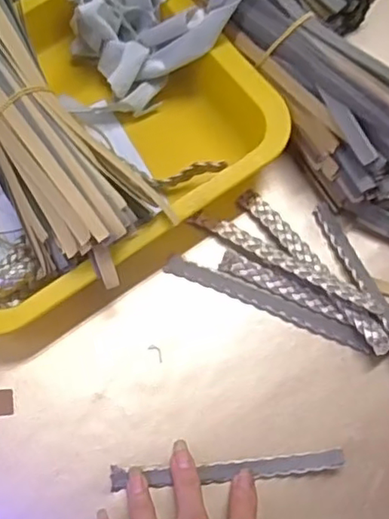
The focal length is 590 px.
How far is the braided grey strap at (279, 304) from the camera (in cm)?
39.0
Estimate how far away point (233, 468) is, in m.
0.35
